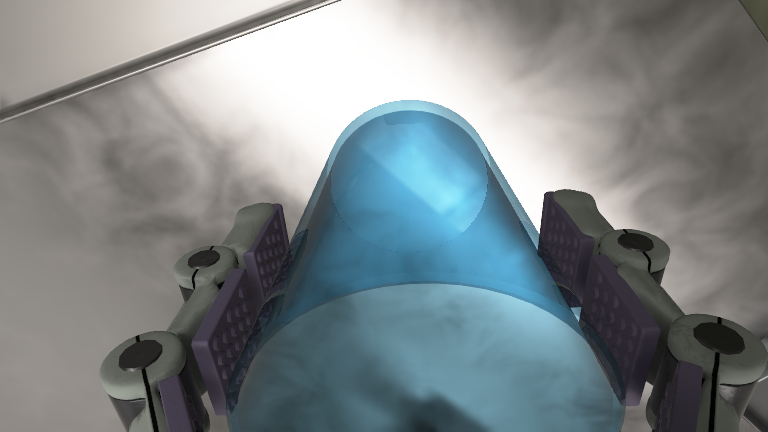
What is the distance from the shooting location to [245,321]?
0.112 m

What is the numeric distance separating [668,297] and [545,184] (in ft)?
0.916

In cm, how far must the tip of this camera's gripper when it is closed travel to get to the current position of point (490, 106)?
22.7

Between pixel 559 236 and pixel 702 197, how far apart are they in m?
0.315

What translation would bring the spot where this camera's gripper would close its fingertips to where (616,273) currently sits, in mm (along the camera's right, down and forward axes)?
(43, 4, -34)

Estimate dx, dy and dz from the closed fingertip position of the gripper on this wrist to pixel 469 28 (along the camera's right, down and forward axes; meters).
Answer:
(0.048, -0.133, 0.174)

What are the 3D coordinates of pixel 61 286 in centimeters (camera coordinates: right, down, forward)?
(-28.9, 6.3, 42.5)

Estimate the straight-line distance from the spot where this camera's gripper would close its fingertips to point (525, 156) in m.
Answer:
0.244

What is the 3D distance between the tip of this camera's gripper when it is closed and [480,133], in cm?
22.9

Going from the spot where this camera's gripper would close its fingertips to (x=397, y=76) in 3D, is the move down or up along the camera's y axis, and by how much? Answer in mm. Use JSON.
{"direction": "up", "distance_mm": 106}

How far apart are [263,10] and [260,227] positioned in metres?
0.226

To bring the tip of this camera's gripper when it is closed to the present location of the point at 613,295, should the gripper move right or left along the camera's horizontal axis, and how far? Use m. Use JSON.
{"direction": "right", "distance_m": 0.040}

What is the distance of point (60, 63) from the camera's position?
32.6 cm

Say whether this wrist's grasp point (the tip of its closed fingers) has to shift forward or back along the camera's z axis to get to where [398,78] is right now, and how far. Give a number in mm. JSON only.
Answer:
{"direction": "forward", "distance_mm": 190}

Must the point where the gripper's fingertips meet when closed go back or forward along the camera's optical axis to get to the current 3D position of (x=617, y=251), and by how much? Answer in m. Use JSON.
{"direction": "back", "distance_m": 0.029}

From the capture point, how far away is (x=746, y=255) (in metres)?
0.397

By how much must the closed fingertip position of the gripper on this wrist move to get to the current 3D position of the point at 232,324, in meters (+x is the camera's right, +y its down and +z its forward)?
(-0.043, 0.015, -0.033)

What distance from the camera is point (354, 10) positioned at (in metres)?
0.309

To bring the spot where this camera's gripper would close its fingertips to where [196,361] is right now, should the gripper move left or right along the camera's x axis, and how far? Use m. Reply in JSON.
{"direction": "left", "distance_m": 0.050}

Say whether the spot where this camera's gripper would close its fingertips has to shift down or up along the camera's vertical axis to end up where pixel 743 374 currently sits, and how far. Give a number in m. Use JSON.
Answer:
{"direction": "down", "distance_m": 0.017}
